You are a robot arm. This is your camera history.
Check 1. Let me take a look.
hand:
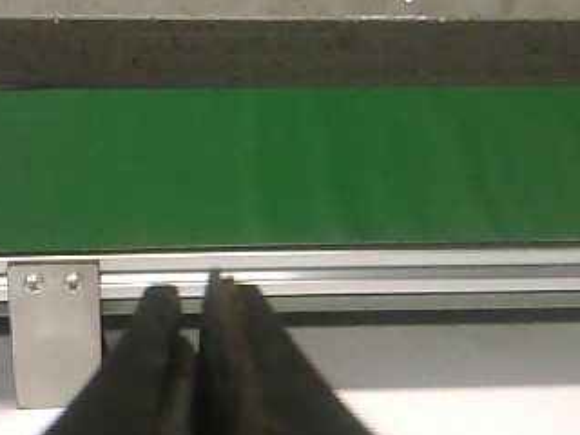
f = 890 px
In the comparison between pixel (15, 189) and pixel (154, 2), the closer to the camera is pixel (15, 189).
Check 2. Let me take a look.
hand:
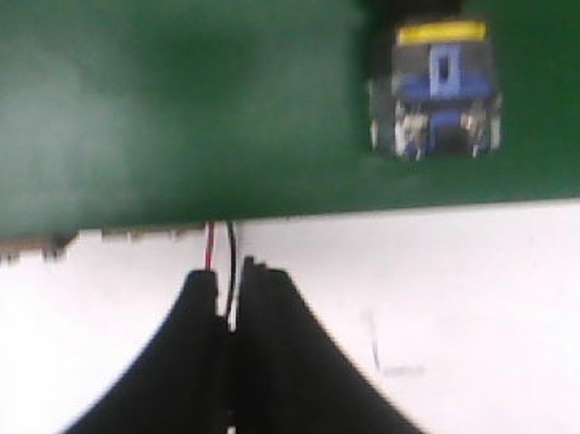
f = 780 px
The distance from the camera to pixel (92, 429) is 7.7 centimetres.
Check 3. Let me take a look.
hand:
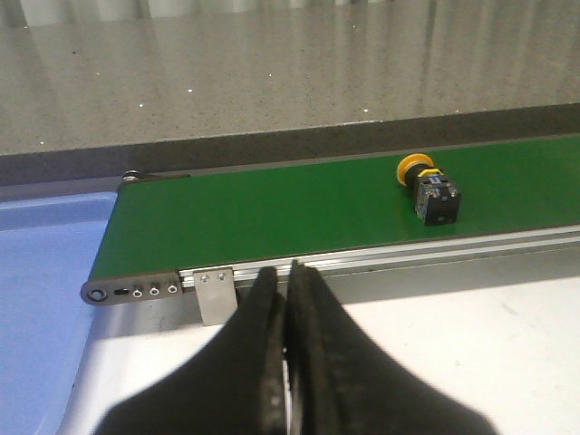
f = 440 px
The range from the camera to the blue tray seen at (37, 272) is 48.0 centimetres.
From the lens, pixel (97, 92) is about 66.4 centimetres away.
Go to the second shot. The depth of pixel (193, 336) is 10.0 centimetres.
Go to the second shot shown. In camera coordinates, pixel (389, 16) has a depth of 24.6 centimetres.
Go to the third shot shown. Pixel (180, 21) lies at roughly 101.7 centimetres from the camera.
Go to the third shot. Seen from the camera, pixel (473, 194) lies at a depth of 44.6 centimetres.
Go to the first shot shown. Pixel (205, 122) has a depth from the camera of 42.7 centimetres.
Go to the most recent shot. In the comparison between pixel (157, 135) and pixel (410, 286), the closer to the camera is pixel (410, 286).
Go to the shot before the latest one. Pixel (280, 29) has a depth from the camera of 24.5 centimetres.
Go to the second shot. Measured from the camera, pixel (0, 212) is 24.4 centimetres away.
